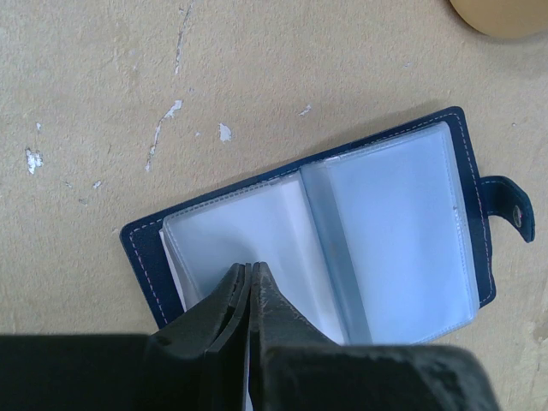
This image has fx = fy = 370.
(1) What depth would a depth sensor at the camera report for the point at column 193, row 112? Tell me briefly.
Solution: The depth is 146 mm.
(2) Say the depth of the point at column 513, row 354. Tell me briefly.
Solution: 211 mm from the camera.
(3) what depth is the point at column 230, row 301 at
Tell me briefly.
Solution: That's 98 mm.
(4) What distance separates the point at column 86, row 109 from the camera? Tell me briefly.
Solution: The camera is 135 mm from the point at column 86, row 109.
(5) Guess how far the point at column 512, row 330 is from the lens. Tell me briefly.
Solution: It's roughly 209 mm from the lens.
